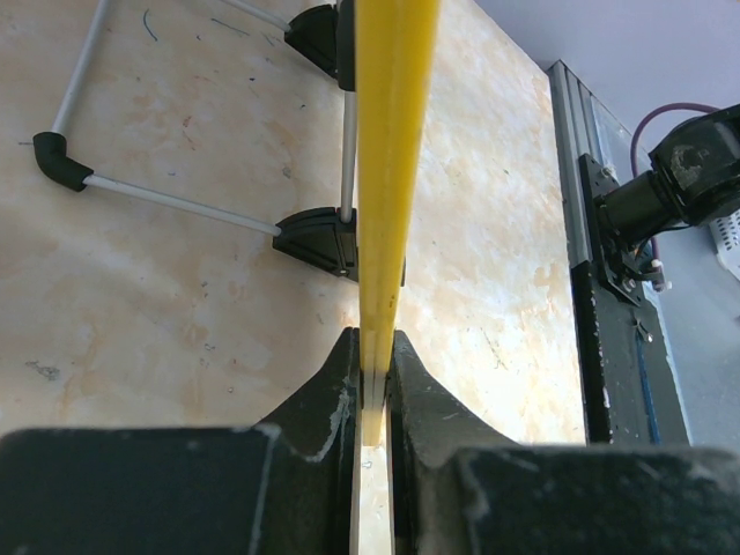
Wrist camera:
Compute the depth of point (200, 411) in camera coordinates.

18.9 centimeters

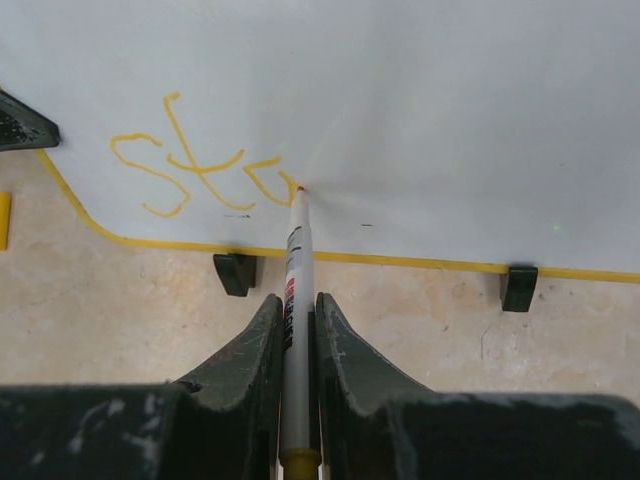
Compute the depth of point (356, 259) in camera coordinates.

23.4 centimeters

